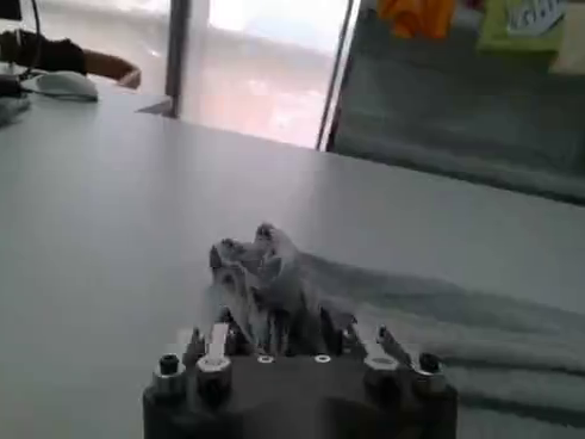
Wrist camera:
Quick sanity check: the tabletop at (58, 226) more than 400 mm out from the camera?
Nope.
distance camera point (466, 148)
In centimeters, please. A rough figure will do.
127 cm.
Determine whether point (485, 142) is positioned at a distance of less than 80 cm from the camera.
Nope.
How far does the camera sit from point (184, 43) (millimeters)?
1647 mm.
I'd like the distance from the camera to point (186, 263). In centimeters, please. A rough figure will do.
27 cm.
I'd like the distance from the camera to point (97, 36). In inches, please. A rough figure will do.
66 in.
